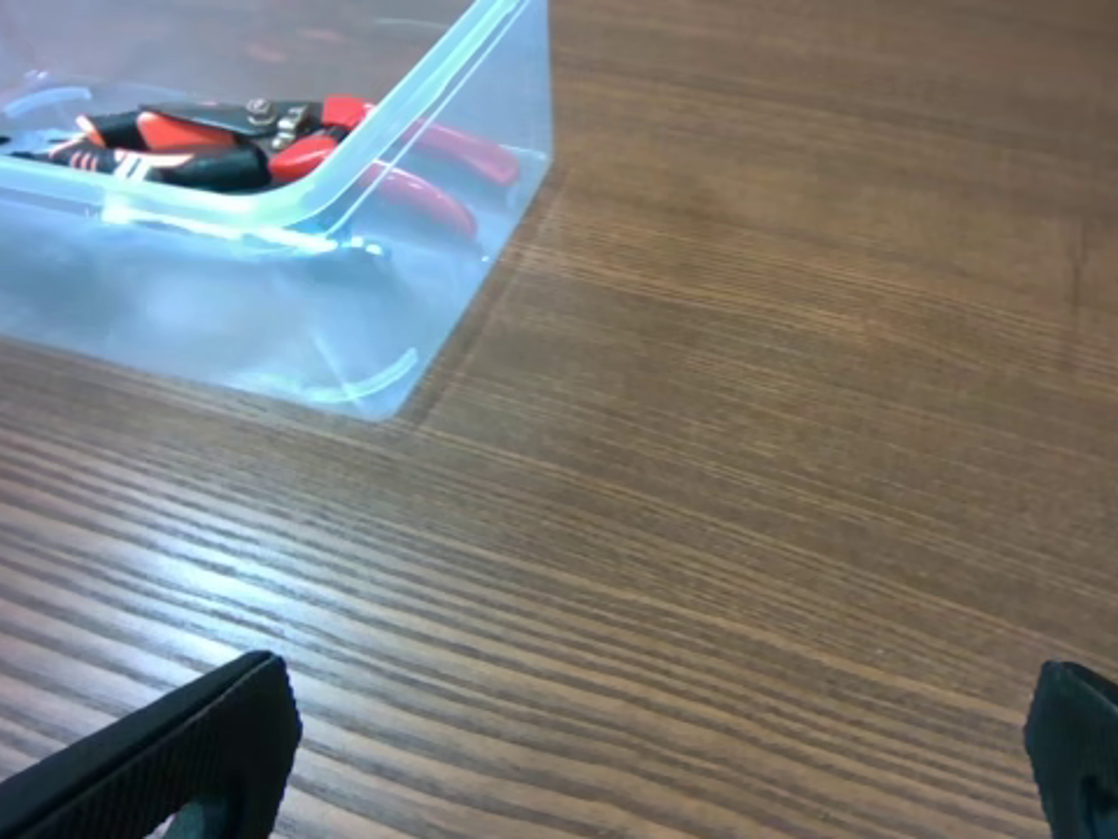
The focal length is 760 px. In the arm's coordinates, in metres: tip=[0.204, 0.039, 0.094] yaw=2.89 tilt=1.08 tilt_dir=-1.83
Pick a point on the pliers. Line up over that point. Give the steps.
Pliers: at (252, 147)
Where the gripper would land: (653, 834)
Error right in the picture ≈ -0.178 m
Error up in the picture ≈ 0.256 m
Picture right, in the arm's axes = (cos(yaw), sin(yaw)) = (cos(2.89), sin(2.89)) = (-0.969, 0.249)
Picture up, in the arm's axes = (-sin(yaw), cos(yaw)) = (-0.249, -0.969)
Move = error right * picture right + error up * picture up = -0.178 * (-0.969, 0.249) + 0.256 * (-0.249, -0.969) = (0.109, -0.292) m
Target = tip + move = (0.204, 0.039) + (0.109, -0.292) = (0.313, -0.253) m
Distance to move = sqrt(0.109^2 + (-0.292)^2) = 0.312 m
Already lined up (within 0.02 m)? 0.312 >= 0.02, so no
